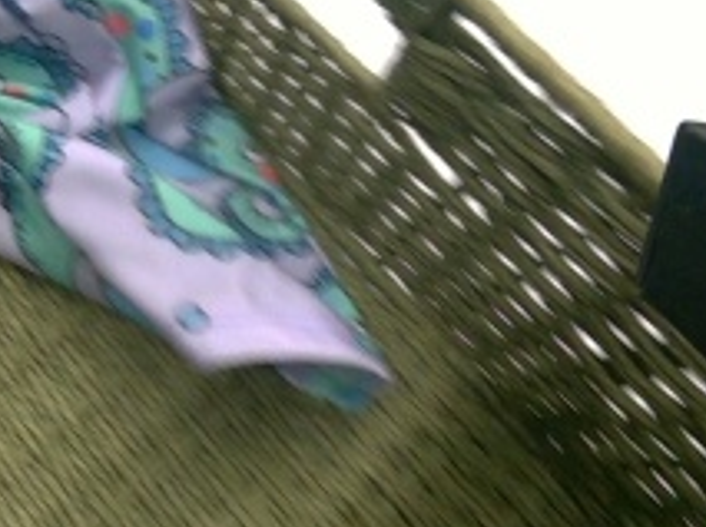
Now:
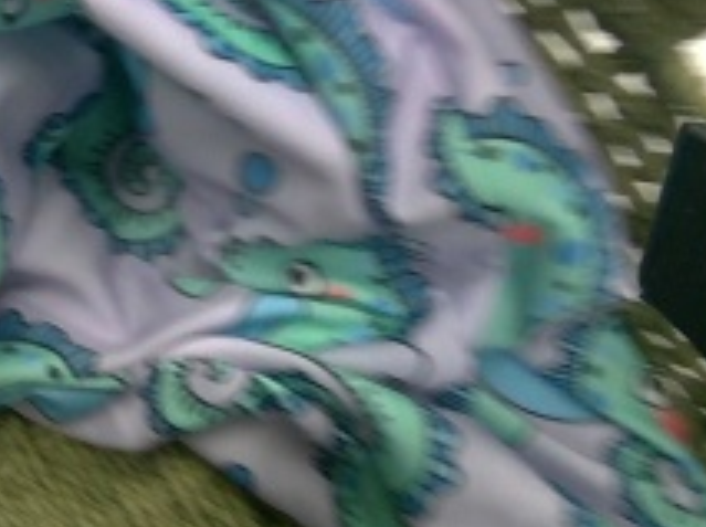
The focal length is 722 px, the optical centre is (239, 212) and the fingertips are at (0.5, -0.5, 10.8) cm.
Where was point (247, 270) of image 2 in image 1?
out of view
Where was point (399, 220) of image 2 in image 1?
[26, 12]
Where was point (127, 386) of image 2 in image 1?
out of view
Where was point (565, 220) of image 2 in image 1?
[137, 6]
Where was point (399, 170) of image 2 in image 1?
out of view
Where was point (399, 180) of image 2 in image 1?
out of view
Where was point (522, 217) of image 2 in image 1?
[103, 4]
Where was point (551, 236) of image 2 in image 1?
[132, 19]
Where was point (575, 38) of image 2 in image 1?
out of view
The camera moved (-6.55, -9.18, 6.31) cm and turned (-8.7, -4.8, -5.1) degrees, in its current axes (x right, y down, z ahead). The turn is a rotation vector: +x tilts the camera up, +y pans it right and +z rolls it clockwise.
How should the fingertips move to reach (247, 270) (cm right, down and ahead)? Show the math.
Same point in image 1: out of view, so can't triangulate
Depth: about 14.6 cm
Right of the camera = (x - centre x) * depth / focal length = (247 - 239) * 14.6 / 722 = 0.2 cm
Down from the camera = (y - centre y) * depth / focal length = (270 - 212) * 14.6 / 722 = 1.2 cm
From the fingertips = (right, down, depth) - fingertips = (0.2, 1.2, 14.6) - (0.5, -0.5, 10.8) = (-0.3, 1.7, 3.8) cm
Would the fingertips close on that exact spot? no
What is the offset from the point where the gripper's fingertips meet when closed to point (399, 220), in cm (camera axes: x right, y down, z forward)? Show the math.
Same point in image 1: (26, 12)
Lens distortion: small
With the camera's turn undone = (26, 12) rotated by (8.7, 4.8, 5.1) degrees = (104, -123)
Shift in y = -123 - 220 = -343 px
Pixels from centre = -123 - 212 = -335 px
Depth = (focal length * move down - pixels from centre * move ahead) / shift = (722 * (-9.18) - (-335) * 6.31) / (-343) = (-6627.96 - (-2113.85)) / (-343) = -4514.11 / (-343) = 13.2 cm
Right of the camera = (x - centre x) * depth / focal length = (399 - 239) * 13.2 / 722 = 2.9 cm
Down from the camera = (y - centre y) * depth / focal length = (220 - 212) * 13.2 / 722 = 0.1 cm
From the fingertips = (right, down, depth) - fingertips = (2.9, 0.1, 13.2) - (0.5, -0.5, 10.8) = (2.4, 0.6, 2.4) cm
Would the fingertips close on that exact spot? no
